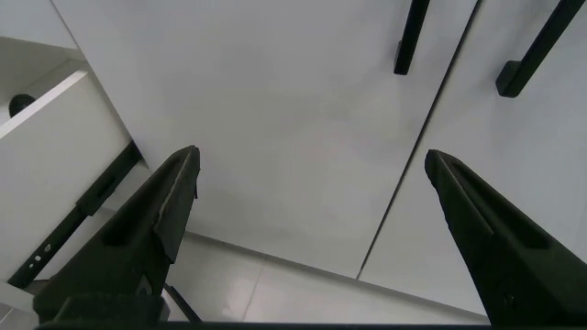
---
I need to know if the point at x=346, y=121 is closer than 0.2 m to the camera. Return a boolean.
false
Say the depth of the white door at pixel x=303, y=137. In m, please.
0.363 m
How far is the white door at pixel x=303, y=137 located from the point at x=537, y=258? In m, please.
0.299 m
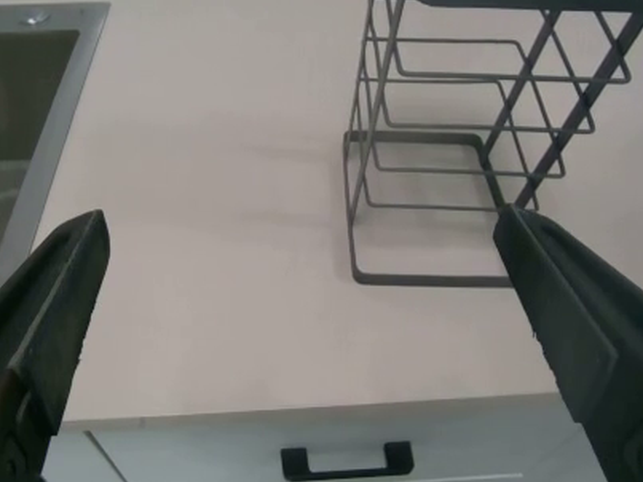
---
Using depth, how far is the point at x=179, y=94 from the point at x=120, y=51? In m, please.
0.102 m
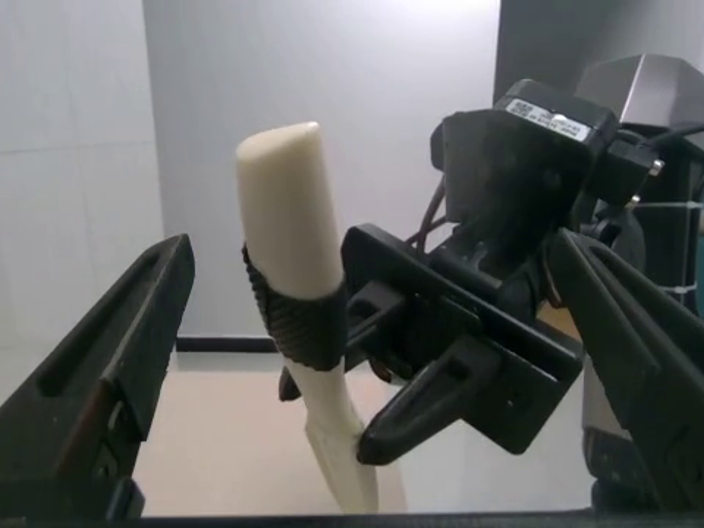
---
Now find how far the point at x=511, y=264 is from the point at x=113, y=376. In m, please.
0.180 m
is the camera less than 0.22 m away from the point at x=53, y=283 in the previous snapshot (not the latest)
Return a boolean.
true
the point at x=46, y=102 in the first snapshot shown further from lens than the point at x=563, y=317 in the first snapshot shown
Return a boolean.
true
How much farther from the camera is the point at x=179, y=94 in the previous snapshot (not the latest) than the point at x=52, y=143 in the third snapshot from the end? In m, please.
0.074 m
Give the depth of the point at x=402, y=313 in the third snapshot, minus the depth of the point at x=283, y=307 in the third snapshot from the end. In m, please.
-0.448 m
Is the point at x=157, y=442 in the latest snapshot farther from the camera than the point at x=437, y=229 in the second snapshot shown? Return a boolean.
true
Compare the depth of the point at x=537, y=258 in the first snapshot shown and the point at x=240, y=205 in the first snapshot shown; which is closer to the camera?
the point at x=537, y=258 in the first snapshot shown
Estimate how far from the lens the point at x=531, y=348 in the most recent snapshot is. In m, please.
0.187 m
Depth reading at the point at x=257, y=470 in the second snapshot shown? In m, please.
0.404 m
